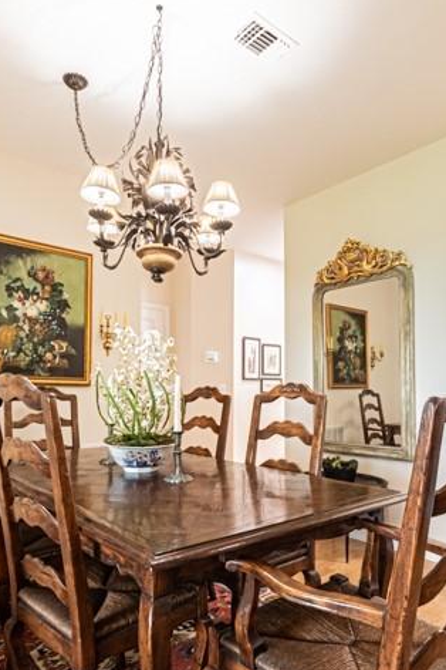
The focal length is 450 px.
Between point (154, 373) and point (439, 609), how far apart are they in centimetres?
189

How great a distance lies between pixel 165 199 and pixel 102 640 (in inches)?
67.2

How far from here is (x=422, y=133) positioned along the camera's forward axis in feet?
10.2

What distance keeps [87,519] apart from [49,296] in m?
2.57

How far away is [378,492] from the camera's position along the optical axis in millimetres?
1524

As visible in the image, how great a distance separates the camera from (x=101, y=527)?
116 cm

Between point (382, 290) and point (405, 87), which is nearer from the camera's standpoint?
point (405, 87)

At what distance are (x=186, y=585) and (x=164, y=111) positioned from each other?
2680mm

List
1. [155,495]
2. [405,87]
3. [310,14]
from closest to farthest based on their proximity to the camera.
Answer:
[155,495] → [310,14] → [405,87]

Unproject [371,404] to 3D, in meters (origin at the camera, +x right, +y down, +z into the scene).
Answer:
(1.12, 0.53, 3.38)

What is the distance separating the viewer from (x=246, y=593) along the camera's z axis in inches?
40.7

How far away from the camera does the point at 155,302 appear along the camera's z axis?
15.8 ft

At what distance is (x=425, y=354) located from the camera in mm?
3120

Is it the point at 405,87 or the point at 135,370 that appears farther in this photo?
the point at 405,87

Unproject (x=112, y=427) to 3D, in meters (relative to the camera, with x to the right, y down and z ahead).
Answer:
(-0.46, 0.39, 1.86)

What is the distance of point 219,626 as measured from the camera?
3.68 ft

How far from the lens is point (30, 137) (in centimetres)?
315

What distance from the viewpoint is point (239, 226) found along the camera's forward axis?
4.66 m

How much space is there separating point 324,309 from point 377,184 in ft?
3.34

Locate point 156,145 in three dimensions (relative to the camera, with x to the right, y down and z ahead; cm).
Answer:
(-34, -96, 238)

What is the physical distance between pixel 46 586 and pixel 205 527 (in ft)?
1.70

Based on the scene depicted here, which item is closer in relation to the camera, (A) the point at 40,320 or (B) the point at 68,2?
(B) the point at 68,2

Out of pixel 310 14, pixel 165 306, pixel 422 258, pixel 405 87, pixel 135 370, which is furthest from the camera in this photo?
pixel 165 306
